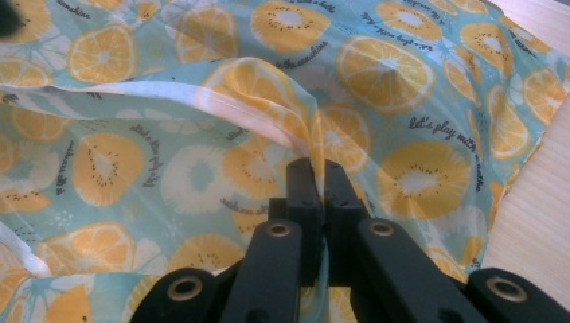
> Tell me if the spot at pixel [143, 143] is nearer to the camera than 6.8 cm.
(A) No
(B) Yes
(A)
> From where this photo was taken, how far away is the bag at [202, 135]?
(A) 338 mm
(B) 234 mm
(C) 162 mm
(C)
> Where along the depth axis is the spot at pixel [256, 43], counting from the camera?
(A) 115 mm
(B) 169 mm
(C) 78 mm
(B)
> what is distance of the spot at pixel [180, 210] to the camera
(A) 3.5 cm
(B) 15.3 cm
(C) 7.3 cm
(B)
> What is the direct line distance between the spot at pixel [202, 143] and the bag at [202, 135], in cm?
0.5 cm.
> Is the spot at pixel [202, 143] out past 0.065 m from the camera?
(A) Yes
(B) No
(A)
